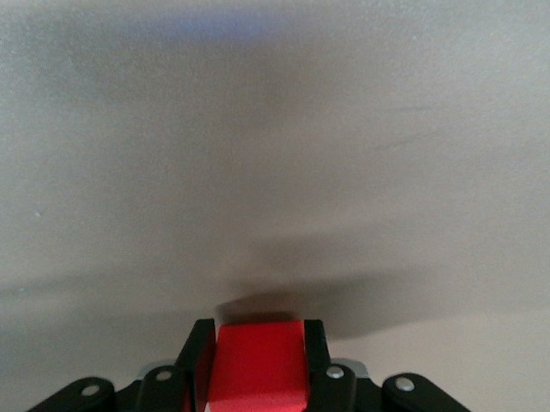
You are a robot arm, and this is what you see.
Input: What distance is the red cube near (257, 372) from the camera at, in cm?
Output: Looks like 14.1 cm.
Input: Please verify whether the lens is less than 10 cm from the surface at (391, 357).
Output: no
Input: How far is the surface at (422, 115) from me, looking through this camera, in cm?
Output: Looks like 12.5 cm.
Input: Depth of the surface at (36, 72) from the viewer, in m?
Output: Close to 0.120 m.
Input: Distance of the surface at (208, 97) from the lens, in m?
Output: Its depth is about 0.123 m.
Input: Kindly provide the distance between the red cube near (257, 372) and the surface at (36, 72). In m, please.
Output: 0.121 m
